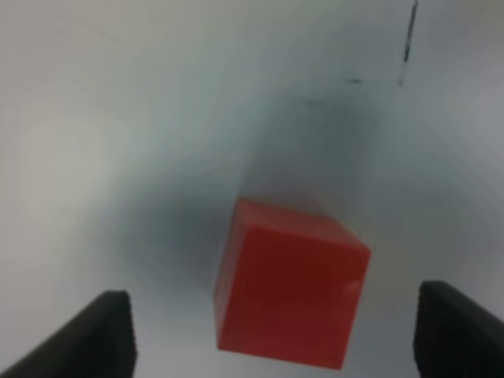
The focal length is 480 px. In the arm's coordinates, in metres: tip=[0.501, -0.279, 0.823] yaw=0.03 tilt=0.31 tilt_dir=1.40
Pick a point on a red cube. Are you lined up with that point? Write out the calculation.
Red cube: pixel (291, 295)
Spot straight below the gripper: (254, 284)
Offset right in the image ~ 0.011 m
Offset up in the image ~ -0.004 m
Image right, in the arm's axes = (cos(yaw), sin(yaw)) = (cos(0.03), sin(0.03)) = (1.000, 0.030)
Image up, in the arm's axes = (-sin(yaw), cos(yaw)) = (-0.030, 1.000)
Move = offset right * image right + offset up * image up = 0.011 * (1.000, 0.030) + (-0.004) * (-0.030, 1.000) = (0.011, -0.004) m
New position = tip + move = (0.501, -0.279) + (0.011, -0.004) = (0.512, -0.283) m
Distance to move = sqrt(0.011**2 + (-0.004)**2) = 0.012 m
Lined up (within 0.02 m)? 0.012 < 0.02, so yes
